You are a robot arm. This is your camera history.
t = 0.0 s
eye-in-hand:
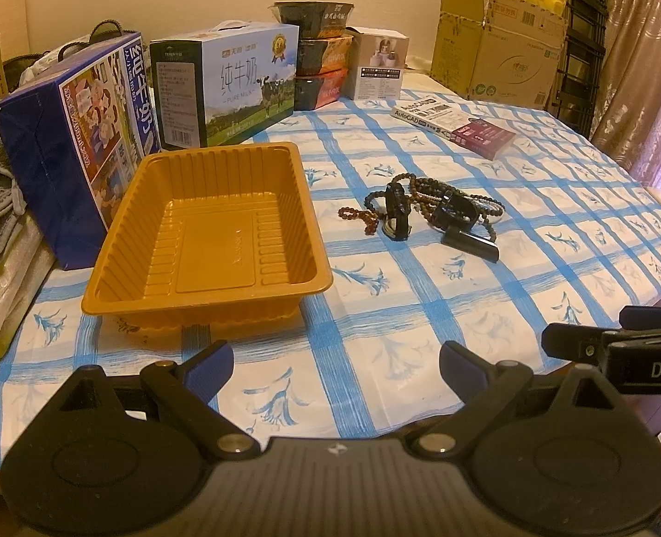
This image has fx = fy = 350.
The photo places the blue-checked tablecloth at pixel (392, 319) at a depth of 32.4 centimetres.
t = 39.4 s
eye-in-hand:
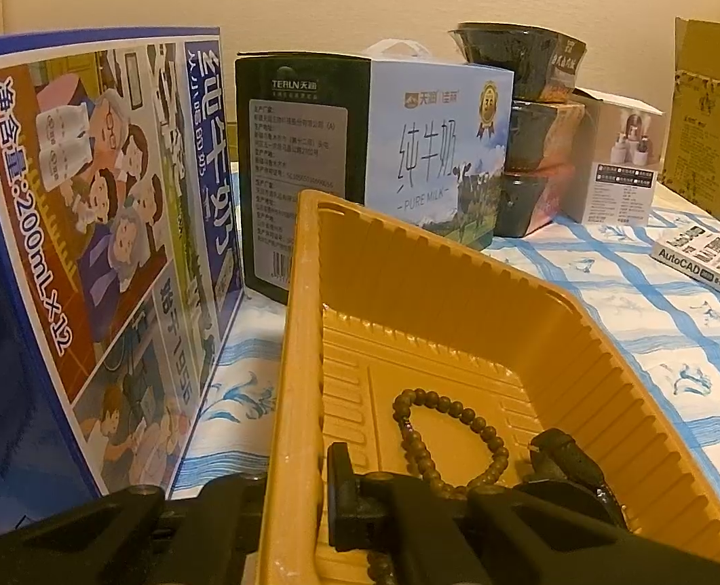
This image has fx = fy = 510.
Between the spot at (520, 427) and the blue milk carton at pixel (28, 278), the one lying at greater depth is the spot at (520, 427).
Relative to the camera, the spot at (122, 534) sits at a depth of 7.1 centimetres.
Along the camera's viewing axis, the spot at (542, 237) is 59.7 centimetres out.
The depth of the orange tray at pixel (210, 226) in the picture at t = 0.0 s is 40.2 centimetres.
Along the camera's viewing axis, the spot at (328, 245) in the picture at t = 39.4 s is 30.0 centimetres out.
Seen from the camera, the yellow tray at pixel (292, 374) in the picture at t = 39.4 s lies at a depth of 14.2 centimetres.
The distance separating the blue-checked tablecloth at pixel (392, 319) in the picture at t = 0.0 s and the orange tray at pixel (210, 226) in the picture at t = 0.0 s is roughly 24.2 centimetres.
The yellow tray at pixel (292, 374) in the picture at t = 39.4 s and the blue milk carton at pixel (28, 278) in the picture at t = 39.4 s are 8.3 centimetres apart.
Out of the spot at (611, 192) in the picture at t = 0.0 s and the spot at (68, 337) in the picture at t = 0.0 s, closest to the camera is the spot at (68, 337) in the picture at t = 0.0 s.
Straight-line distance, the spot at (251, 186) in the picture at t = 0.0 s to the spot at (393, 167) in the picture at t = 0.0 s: 23.8 centimetres.
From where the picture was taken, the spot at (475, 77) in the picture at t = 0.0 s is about 90.4 centimetres away.
